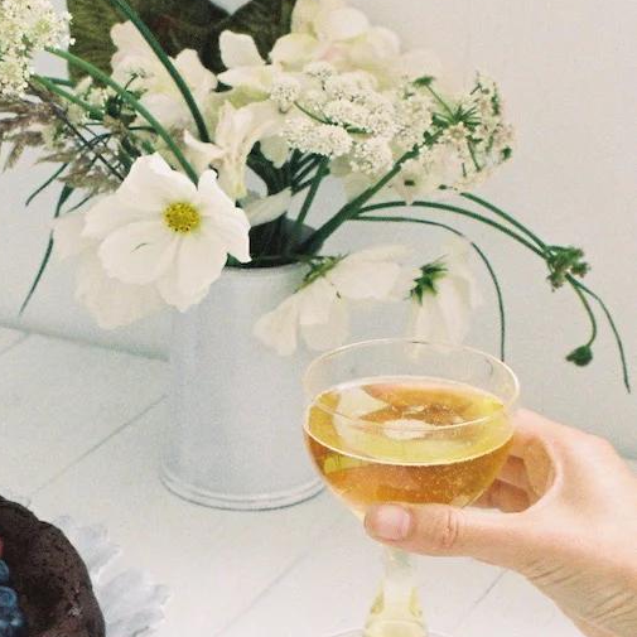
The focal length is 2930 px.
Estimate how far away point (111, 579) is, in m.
1.172
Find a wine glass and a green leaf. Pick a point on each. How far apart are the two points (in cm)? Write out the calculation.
Wine glass: at (405, 463), depth: about 103.0 cm
Green leaf: at (175, 18), depth: about 129.4 cm
Difference across the image: about 21.3 cm
Depth difference = 129.4 - 103.0 = 26.4 cm
Straight-line distance = sqrt(difference across the image^2 + depth difference^2) = sqrt(21.3^2 + 26.4^2) = 33.9 cm
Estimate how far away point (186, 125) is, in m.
1.196
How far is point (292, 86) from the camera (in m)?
1.164
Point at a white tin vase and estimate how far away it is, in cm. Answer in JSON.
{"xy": [236, 400], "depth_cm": 123.5}
